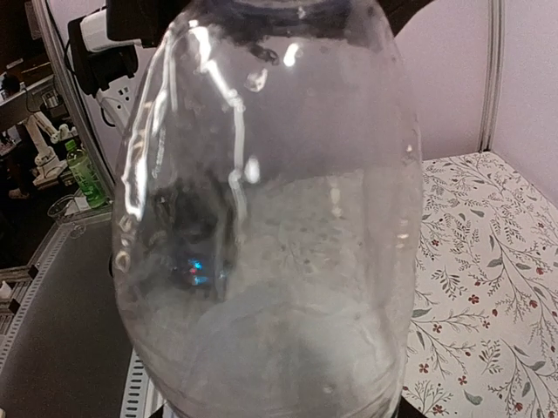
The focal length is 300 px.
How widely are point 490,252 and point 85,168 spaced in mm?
952

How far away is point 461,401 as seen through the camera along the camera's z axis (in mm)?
253

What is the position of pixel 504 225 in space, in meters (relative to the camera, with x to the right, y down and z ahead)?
(0.425, 0.033, 0.453)

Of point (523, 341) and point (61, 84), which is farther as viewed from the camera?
point (61, 84)

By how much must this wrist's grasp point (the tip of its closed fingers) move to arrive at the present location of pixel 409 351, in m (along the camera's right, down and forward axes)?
(0.164, 0.132, 0.233)

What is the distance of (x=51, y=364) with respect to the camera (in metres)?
0.36

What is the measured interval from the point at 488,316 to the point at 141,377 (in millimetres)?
501

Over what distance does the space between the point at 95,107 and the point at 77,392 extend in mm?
588

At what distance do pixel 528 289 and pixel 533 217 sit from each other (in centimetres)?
19.5

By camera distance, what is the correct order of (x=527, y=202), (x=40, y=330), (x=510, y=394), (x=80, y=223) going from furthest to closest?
(x=80, y=223) → (x=527, y=202) → (x=40, y=330) → (x=510, y=394)

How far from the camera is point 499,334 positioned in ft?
0.99

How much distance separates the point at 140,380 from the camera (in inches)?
13.45

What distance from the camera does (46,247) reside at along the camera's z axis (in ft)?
2.11

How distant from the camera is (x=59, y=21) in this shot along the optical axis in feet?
1.45

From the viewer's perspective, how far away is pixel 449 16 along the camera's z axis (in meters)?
0.51

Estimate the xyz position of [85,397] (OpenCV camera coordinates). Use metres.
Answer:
(-0.294, 0.286, 0.316)

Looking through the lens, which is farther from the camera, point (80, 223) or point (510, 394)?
point (80, 223)

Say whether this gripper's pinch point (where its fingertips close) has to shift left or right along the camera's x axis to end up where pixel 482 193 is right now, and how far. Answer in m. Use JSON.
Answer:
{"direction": "right", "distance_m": 0.430}

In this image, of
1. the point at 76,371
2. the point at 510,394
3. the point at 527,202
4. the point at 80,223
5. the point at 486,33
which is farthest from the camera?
the point at 80,223

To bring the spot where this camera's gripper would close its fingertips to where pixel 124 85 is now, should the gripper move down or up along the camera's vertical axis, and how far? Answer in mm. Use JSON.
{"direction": "up", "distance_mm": 237}

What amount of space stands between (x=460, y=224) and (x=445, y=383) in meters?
0.30

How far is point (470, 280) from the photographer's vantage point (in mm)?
386

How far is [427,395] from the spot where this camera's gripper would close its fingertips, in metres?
0.30

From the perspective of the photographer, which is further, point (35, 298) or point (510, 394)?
point (35, 298)

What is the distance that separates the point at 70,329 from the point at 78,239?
0.30 metres

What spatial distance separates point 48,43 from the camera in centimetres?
45.1

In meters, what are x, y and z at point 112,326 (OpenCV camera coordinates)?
(-0.286, 0.202, 0.423)
